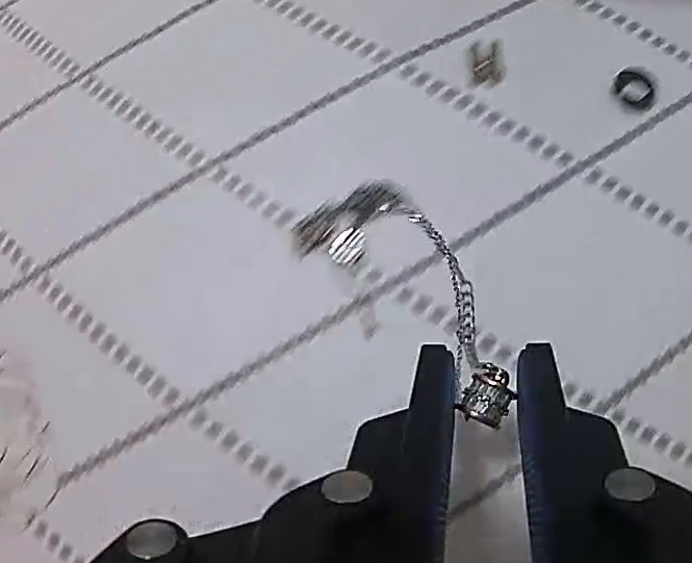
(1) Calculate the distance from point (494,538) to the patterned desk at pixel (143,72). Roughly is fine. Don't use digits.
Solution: Seven inches
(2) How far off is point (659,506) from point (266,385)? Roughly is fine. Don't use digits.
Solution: Four inches
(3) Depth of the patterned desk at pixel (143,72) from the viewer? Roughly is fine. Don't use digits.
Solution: Eight inches
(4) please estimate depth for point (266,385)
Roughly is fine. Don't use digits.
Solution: Six inches
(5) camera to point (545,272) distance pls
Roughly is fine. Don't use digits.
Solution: Six inches
